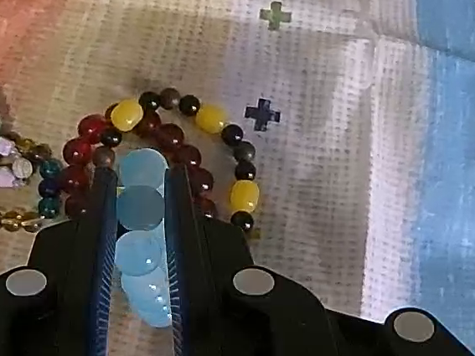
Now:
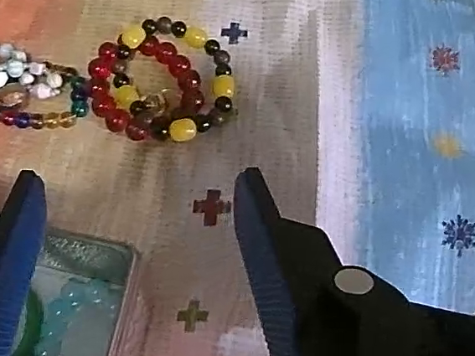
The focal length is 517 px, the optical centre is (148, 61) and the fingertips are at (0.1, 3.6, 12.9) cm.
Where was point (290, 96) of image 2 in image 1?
[330, 214]
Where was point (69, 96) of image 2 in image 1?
[36, 189]
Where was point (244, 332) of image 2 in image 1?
out of view
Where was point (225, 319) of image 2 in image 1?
out of view
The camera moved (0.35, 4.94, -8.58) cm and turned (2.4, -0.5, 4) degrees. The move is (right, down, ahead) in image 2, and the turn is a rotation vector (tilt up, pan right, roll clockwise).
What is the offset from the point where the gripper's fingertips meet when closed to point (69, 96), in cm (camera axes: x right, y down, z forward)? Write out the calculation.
In image 1: (36, 189)
Lens distortion: small
With the camera's turn undone = (36, 189) rotated by (-2.4, 0.5, -4) degrees = (49, 219)
Disparity in y = 219 − 96 = 123 px
Pixels from centre = 219 − 61 = 158 px
Depth = (focal length × move down − pixels from centre × move ahead) / disparity = (517 × 4.94 − 158 × (-8.58)) / 123 = (2553.98 − (-1355.64)) / 123 = 3909.62 / 123 = 31.8 cm
Right of the camera = (x − centre x) × depth / focal length = (69 − 148) × 31.8 / 517 = -4.9 cm
Down from the camera = (y − centre y) × depth / focal length = (96 − 61) × 31.8 / 517 = 2.2 cm
From the fingertips = (right, down, depth) − fingertips = (-4.9, 2.2, 31.8) − (0.1, 3.6, 12.9) = (-5.0, -1.4, 18.9) cm
Between the fingers? no
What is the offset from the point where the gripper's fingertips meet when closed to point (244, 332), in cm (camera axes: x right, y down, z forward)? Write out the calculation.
In image 1: out of view, so can't triangulate
Depth by eye ≈ 20.4 cm
Right of the camera ≈ 4.3 cm
Down from the camera ≈ 12.0 cm
From the fingertips = (right, down, depth) − fingertips = (4.3, 12.0, 20.4) − (0.1, 3.6, 12.9) = (4.2, 8.4, 7.5) cm
Between the fingers? no
